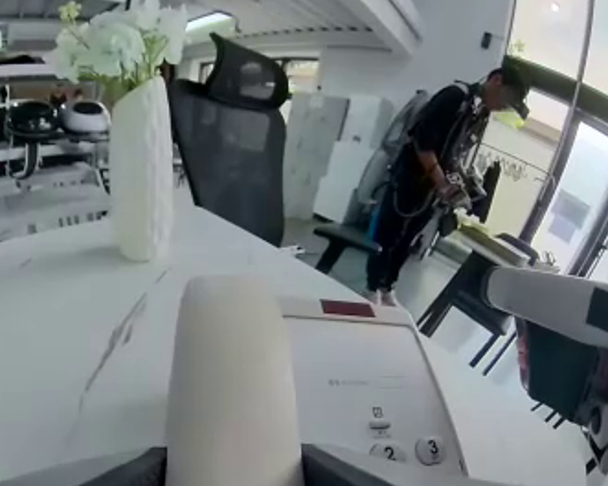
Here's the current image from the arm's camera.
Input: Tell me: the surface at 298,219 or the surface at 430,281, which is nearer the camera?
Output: The surface at 430,281
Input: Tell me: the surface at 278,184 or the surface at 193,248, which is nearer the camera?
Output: The surface at 193,248
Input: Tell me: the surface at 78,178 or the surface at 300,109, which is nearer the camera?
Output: The surface at 78,178
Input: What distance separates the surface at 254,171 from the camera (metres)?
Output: Roughly 0.86 m
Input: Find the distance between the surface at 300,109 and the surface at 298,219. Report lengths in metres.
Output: Roughly 1.48 m
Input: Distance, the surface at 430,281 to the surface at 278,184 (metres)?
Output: Roughly 2.44 m
